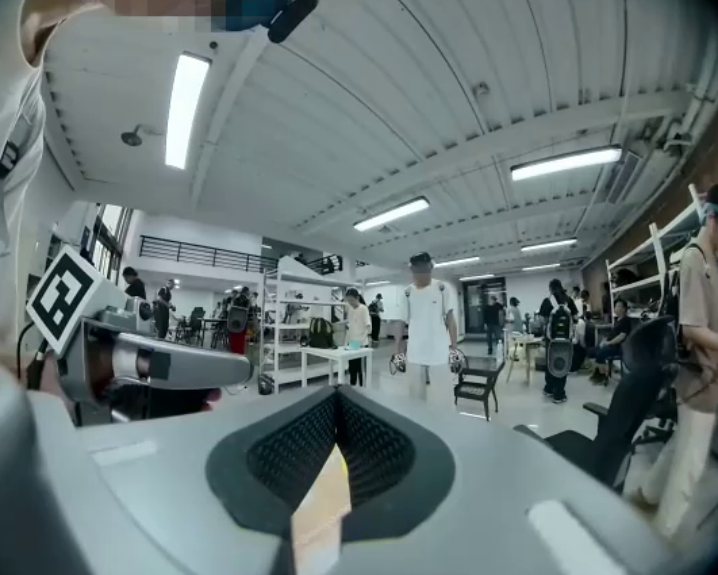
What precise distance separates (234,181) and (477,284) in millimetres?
6307

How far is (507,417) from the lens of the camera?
1.79 metres

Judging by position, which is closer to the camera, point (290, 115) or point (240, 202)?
point (290, 115)

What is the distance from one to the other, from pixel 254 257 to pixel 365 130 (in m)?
8.03

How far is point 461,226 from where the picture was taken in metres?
3.71

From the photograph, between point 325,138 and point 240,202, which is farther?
point 240,202

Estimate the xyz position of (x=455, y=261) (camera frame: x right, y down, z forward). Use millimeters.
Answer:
(2443, -650, 4994)

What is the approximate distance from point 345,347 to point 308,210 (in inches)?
89.86

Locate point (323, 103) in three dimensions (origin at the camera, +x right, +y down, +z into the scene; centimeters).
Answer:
(-26.5, -157.4, 138.4)

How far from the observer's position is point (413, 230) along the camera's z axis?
4224 millimetres

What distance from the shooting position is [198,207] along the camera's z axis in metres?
2.66

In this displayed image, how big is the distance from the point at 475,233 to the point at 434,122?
322.1cm

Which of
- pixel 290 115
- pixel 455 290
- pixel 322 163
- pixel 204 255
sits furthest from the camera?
pixel 204 255

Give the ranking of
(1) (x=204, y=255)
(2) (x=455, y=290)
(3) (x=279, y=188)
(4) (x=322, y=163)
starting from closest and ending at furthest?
(4) (x=322, y=163), (3) (x=279, y=188), (2) (x=455, y=290), (1) (x=204, y=255)

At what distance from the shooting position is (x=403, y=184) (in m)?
2.31

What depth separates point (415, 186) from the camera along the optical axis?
2656 millimetres

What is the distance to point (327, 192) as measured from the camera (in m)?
2.77

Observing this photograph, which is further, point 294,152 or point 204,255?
point 204,255

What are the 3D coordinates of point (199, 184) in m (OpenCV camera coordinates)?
(-1.931, -1.284, 1.927)

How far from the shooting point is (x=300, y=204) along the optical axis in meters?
3.08

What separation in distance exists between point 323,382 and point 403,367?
6.319 feet

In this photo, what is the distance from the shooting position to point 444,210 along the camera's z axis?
3316 mm

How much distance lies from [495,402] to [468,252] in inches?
168.37
